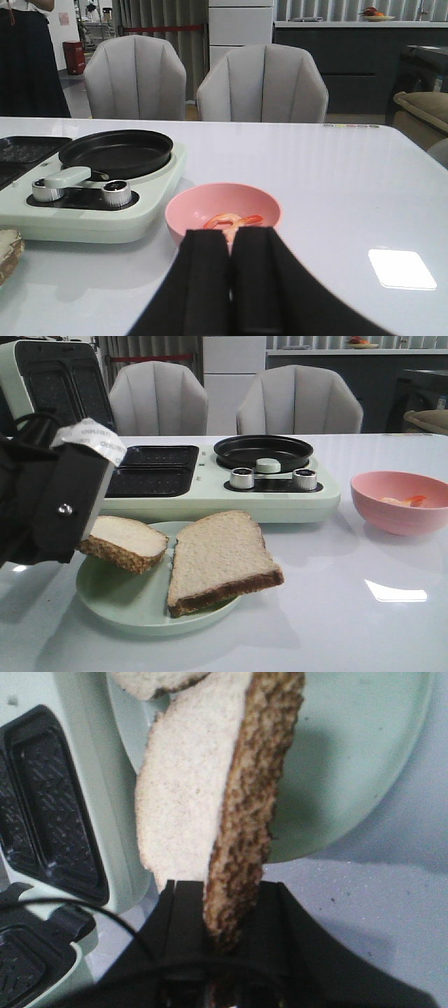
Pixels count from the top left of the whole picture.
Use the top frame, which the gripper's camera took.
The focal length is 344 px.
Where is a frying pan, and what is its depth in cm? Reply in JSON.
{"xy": [116, 150], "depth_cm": 57.2}
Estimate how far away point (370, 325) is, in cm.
6.8
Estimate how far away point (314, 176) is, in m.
0.609
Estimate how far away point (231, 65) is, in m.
1.329
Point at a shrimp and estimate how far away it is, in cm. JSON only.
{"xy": [233, 219], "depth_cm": 44.0}
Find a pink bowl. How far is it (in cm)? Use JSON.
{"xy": [203, 198], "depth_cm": 44.3}
